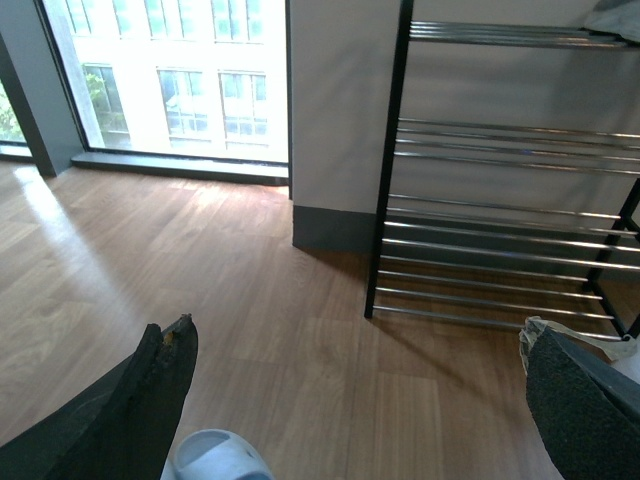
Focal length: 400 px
Does the slide at pixel (215, 458) lie beyond 1000 millimeters of the camera?
Answer:
No.
What's farther from the viewpoint: the surface at (355, 69) or the surface at (580, 432)?
Answer:
My answer is the surface at (355, 69).
Compute the depth of the surface at (72, 93) in camera coordinates.
Answer:
About 1366 millimeters.
